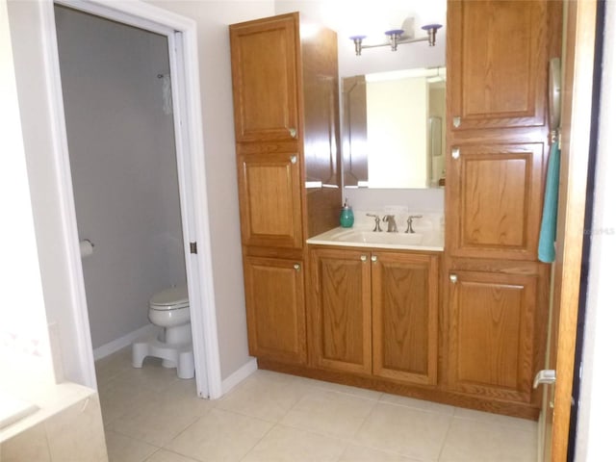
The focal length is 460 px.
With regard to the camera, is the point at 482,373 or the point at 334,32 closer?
the point at 482,373

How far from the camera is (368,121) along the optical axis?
114 inches

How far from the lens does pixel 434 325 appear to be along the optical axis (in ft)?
7.79

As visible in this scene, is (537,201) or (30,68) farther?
(537,201)

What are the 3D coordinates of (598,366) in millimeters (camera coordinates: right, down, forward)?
(485, 226, 767)

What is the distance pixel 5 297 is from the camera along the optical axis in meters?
1.92

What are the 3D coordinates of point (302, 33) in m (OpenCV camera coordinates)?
(-0.03, -1.08, 2.50)

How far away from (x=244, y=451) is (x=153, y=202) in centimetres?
223

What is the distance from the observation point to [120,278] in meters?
3.49

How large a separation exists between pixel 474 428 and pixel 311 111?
189 cm

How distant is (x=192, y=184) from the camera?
2.46 meters

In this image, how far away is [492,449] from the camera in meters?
2.12

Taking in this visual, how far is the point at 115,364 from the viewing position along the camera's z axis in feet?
10.5

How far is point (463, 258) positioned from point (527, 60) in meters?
0.94

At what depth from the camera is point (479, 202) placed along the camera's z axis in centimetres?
218

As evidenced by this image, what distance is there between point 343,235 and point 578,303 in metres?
1.99

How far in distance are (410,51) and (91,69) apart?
2.18m

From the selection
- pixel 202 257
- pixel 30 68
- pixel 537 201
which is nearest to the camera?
pixel 30 68

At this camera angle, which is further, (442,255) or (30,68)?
(442,255)

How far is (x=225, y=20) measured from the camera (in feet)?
8.55

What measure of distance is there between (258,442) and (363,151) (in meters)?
1.80

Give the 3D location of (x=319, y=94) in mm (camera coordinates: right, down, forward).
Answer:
(65, -806, 2715)

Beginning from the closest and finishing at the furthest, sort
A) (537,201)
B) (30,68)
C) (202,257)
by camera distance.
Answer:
(30,68) → (537,201) → (202,257)
